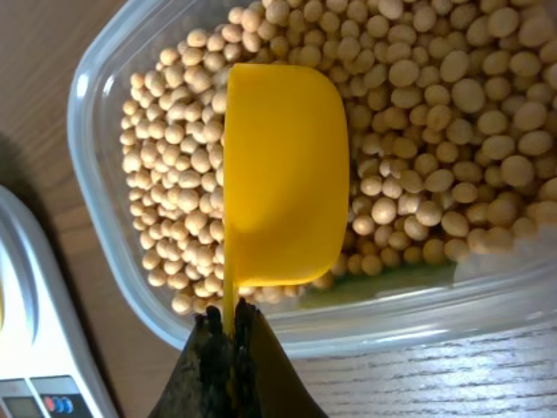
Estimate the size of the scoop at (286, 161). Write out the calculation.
True span ≈ 5.8 cm
Edges: (286, 65), (286, 284)
Apparent span = 284 - 65 = 219 px
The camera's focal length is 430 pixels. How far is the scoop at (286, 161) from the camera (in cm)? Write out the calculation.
Depth = focal length · true span / apparent span = 430 · 5.8 / 219 = 11.4 cm
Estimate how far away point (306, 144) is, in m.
0.11
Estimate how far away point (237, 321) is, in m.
0.09
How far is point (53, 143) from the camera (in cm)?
29.8
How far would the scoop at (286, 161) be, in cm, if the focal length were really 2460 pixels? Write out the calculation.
Depth = focal length · true span / apparent span = 2460 · 5.8 / 219 = 65.2 cm
